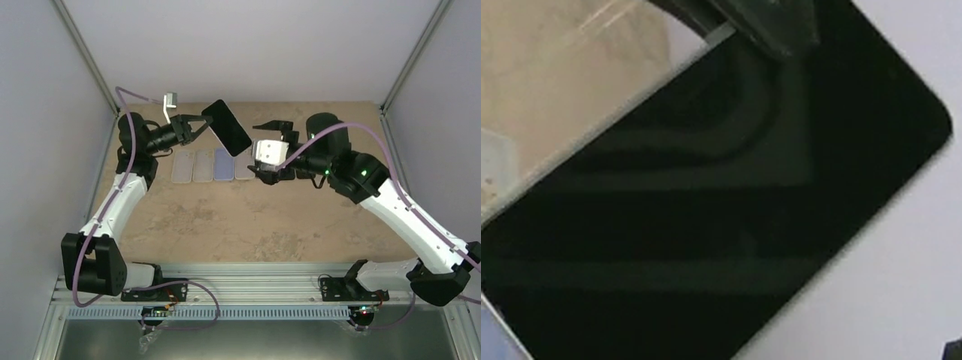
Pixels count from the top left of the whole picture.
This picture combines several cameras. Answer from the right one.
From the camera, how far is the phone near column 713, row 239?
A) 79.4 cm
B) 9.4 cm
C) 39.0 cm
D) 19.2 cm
D
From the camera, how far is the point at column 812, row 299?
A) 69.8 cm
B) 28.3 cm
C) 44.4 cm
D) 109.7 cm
A
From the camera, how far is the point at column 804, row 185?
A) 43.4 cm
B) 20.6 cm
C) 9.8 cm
B
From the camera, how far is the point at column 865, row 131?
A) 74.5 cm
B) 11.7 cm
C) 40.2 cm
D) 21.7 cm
D
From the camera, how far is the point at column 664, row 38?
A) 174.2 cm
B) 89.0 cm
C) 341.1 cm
B
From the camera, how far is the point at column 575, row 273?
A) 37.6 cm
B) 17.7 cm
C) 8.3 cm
B
